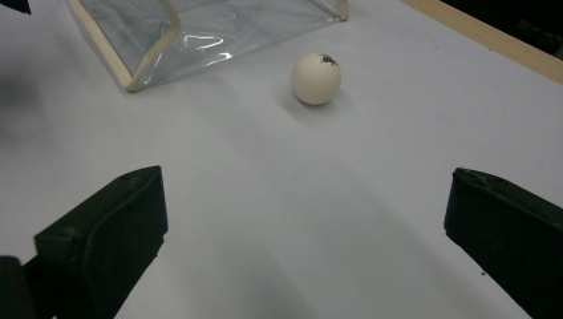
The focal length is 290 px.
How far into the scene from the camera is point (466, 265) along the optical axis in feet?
0.55

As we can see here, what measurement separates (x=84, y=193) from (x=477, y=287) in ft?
0.79

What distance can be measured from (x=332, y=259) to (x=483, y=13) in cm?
172.2

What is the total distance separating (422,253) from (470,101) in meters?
0.16

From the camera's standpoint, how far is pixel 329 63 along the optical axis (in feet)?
0.70

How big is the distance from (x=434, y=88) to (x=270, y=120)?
0.16m

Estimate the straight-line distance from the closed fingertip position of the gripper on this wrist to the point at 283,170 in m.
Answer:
0.09

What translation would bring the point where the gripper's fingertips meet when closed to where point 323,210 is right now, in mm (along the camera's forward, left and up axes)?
(70, -18, -26)

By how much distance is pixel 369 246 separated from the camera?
0.560ft

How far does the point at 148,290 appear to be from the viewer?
15.0 cm

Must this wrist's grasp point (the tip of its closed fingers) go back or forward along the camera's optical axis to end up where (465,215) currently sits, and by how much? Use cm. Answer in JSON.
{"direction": "back", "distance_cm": 3.0}

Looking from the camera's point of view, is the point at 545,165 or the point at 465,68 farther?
the point at 465,68

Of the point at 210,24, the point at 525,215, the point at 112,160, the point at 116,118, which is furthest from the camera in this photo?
the point at 210,24

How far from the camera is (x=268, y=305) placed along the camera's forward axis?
14.9cm

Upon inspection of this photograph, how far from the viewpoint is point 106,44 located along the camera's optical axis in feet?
0.86

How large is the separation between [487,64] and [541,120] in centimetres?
7.8

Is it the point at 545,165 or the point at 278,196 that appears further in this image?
the point at 545,165

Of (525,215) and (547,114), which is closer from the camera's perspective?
(525,215)

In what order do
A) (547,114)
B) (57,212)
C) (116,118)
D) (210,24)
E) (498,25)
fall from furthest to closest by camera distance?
1. (498,25)
2. (210,24)
3. (547,114)
4. (116,118)
5. (57,212)

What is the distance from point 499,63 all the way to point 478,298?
0.25 metres

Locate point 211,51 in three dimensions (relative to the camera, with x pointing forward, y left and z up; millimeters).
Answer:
(278, 67, 104)

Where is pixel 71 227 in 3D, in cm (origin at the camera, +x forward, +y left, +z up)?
(5.6, 4.1, -1.3)

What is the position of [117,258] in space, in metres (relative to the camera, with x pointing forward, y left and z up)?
(0.064, 0.036, -0.022)

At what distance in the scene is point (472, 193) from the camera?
79mm

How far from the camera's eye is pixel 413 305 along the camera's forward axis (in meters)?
0.15

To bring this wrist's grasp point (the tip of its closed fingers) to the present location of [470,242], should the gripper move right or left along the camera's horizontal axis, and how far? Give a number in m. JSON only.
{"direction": "right", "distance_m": 0.045}

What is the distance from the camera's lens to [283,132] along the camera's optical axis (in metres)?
0.22
